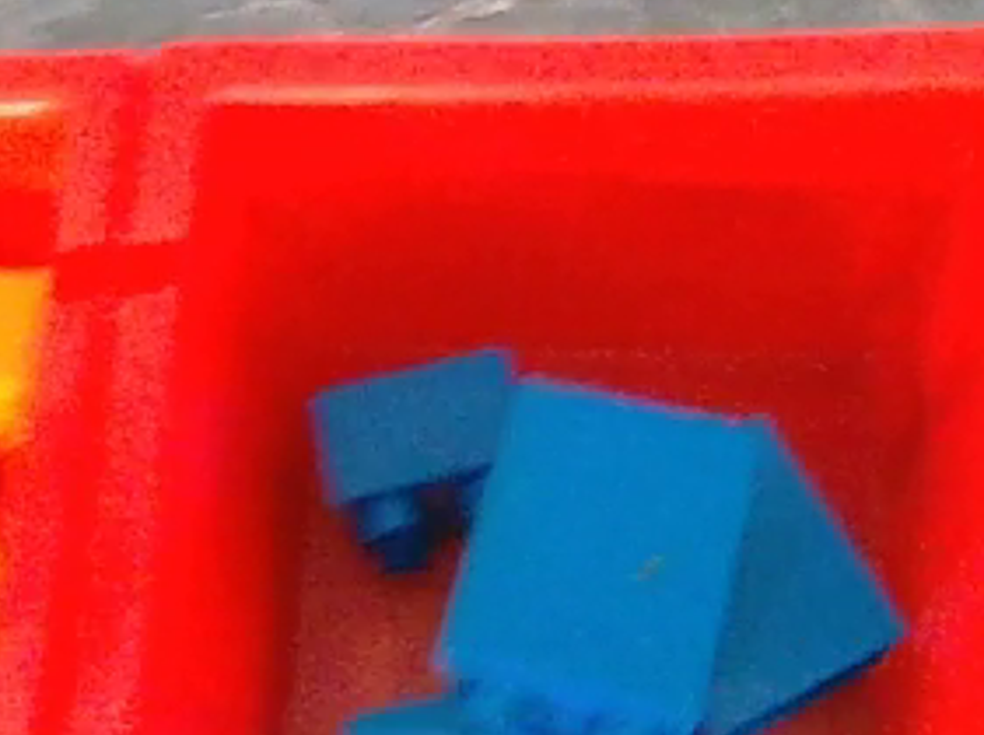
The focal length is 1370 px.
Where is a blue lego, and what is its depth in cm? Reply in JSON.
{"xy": [407, 435], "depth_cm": 21.1}
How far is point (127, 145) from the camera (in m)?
0.183
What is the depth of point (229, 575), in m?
0.194
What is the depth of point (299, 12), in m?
0.282
